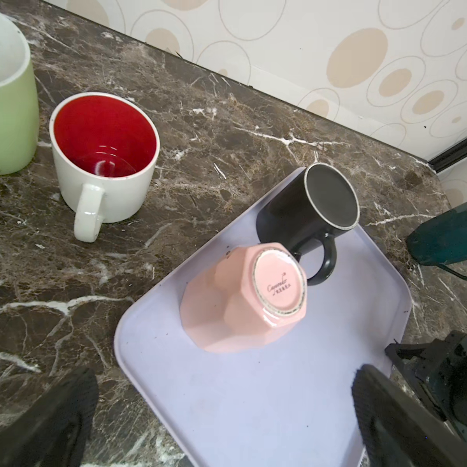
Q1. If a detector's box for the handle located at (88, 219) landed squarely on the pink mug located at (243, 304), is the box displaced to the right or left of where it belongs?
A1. Right

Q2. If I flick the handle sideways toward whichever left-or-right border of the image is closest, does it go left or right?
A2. Left

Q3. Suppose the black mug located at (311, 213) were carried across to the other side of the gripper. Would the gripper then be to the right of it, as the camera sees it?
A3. Yes

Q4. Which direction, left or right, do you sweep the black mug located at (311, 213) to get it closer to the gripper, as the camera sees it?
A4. Left

